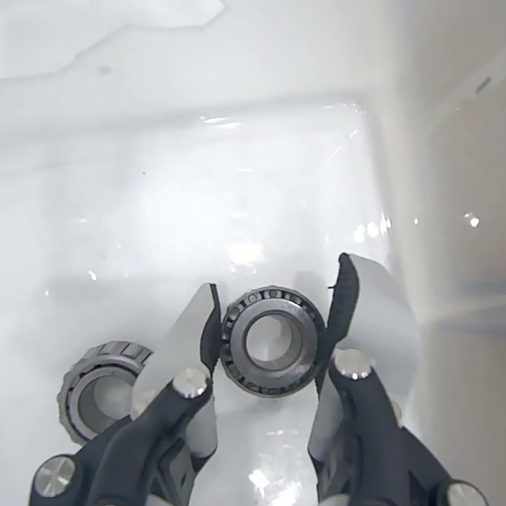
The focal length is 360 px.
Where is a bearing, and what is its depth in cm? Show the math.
Pixel: (276, 354)
Edge pixels: (261, 397), (281, 287)
Span in pixels = √((281 - 261)² + (397 - 287)²) = 112 px
Actual span ≈ 3.8 cm
Distance = focal length × actual span / span in pixels = 360 × 3.8 / 112 = 12.2 cm
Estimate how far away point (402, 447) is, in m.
0.067
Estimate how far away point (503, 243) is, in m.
0.094
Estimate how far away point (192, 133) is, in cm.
13.6
